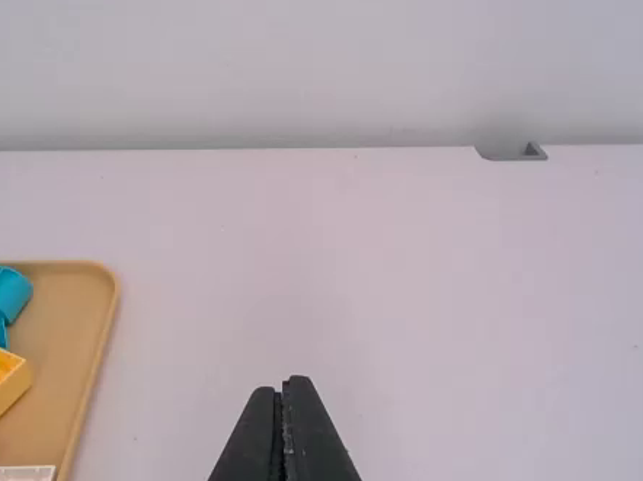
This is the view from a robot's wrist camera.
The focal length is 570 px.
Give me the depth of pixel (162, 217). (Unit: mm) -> 456 millimetres, roughly.
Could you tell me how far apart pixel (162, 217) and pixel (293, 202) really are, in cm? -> They're about 11.0 centimetres apart.
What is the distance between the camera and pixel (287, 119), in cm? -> Close to 57.4 centimetres.
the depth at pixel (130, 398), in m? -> Somewhere near 0.316 metres.
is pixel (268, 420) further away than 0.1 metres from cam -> No
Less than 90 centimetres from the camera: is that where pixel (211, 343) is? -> Yes
